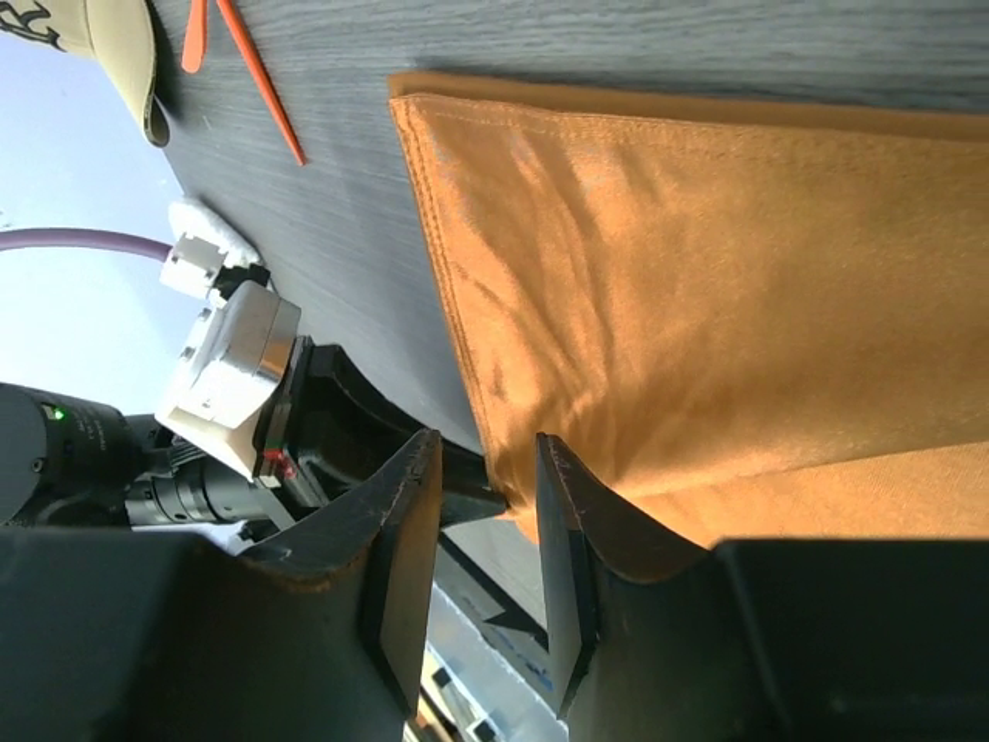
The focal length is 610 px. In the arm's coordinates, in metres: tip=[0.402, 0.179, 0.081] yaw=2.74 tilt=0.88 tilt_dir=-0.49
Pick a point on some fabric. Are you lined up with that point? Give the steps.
Fabric: pixel (722, 294)
Spot straight below the gripper: (654, 332)
Gap right in the image: about 0.016 m
Gap up in the image: about 0.025 m
Image right, in the arm's axes = (cos(yaw), sin(yaw)) = (cos(2.74), sin(2.74)) = (-0.920, 0.391)
Image up, in the arm's axes = (-sin(yaw), cos(yaw)) = (-0.391, -0.920)
Move = gap right * image right + gap up * image up = 0.016 * (-0.920, 0.391) + 0.025 * (-0.391, -0.920) = (-0.024, -0.017) m
Target = tip + move = (0.402, 0.179) + (-0.024, -0.017) = (0.378, 0.162) m
Distance to move = sqrt((-0.024)^2 + (-0.017)^2) = 0.029 m
Lined up (within 0.02 m)? 0.029 >= 0.02, so no
